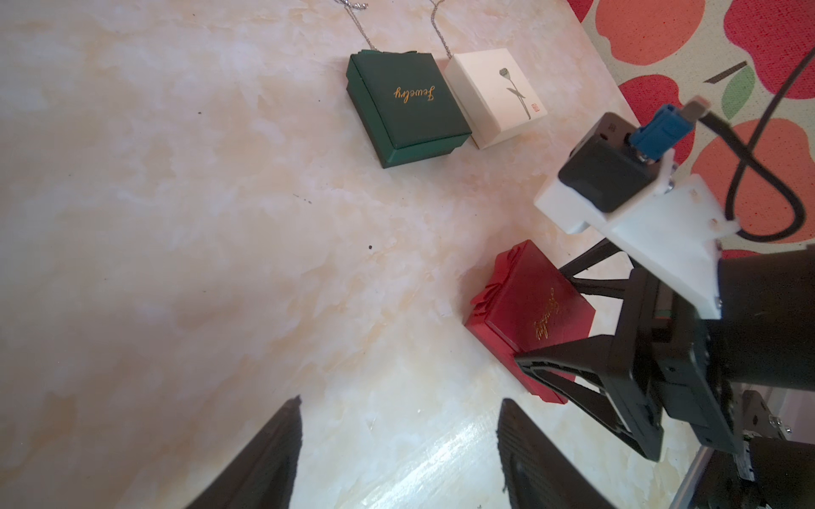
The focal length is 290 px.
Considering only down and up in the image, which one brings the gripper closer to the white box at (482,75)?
up
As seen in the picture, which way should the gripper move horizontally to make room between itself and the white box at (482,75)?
left
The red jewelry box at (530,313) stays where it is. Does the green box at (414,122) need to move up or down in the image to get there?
down
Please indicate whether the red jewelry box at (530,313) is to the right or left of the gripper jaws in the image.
right
